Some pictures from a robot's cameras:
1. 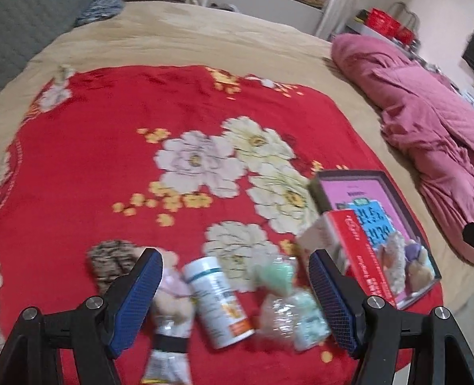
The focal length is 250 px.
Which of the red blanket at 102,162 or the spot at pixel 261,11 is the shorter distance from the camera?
The red blanket at 102,162

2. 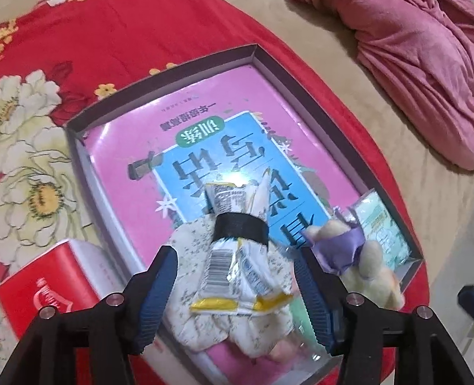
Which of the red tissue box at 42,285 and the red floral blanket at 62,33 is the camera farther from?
The red floral blanket

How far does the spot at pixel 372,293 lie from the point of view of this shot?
Approx. 15.4 cm

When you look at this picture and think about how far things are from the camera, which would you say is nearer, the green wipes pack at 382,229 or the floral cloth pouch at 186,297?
The floral cloth pouch

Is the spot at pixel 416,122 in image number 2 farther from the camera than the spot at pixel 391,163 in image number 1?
No

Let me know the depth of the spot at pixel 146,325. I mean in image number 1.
Approx. 24.9 cm

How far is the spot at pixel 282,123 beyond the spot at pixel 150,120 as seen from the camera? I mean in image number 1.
Approx. 11.0 cm

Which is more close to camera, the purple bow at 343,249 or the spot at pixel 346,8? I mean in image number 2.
The purple bow at 343,249

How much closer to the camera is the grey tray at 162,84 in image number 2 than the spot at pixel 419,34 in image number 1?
162.0 cm

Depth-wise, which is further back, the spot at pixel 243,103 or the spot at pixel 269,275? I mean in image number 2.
The spot at pixel 243,103

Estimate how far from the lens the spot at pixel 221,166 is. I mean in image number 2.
Approx. 22.2 cm

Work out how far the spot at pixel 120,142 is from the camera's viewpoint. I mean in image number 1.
Approx. 41.5 cm

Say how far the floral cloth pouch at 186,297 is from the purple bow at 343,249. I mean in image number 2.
Approx. 11.4 cm

